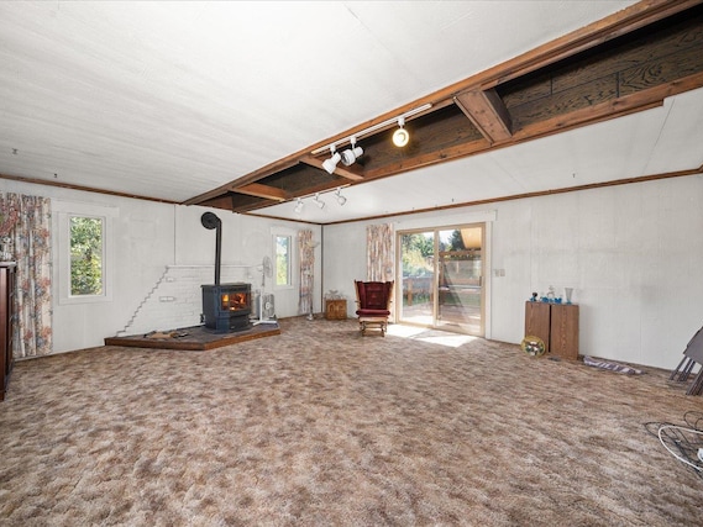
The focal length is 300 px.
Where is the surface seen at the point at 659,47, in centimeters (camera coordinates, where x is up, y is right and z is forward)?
(121, 172, 167)

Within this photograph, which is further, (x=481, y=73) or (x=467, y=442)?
(x=467, y=442)

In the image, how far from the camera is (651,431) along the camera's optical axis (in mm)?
2317

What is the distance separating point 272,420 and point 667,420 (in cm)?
328

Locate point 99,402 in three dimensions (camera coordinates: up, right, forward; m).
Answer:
(-1.29, -2.32, 2.75)

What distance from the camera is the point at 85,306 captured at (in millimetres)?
4426

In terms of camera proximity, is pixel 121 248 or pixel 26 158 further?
pixel 121 248

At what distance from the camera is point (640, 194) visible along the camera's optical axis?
151 inches

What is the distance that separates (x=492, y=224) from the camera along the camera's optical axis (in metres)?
5.08

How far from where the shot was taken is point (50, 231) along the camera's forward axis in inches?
162

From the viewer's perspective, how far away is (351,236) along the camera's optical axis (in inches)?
285

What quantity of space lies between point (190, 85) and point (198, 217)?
13.8 ft

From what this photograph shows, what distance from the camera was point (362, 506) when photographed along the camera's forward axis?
1.58 m

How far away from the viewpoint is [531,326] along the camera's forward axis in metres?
4.38

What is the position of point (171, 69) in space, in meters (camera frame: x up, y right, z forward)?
(1.11, -1.03, 1.70)

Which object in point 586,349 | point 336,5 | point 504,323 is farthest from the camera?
point 504,323

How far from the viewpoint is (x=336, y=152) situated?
2.84 metres

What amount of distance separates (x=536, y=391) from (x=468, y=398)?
76 cm

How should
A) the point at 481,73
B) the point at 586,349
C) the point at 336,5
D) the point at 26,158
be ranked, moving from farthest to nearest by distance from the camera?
the point at 586,349, the point at 26,158, the point at 481,73, the point at 336,5

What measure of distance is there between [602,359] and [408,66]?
4542 millimetres

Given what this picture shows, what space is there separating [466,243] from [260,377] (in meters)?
4.13

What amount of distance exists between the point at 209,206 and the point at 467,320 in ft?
17.5

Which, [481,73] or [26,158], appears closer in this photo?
[481,73]
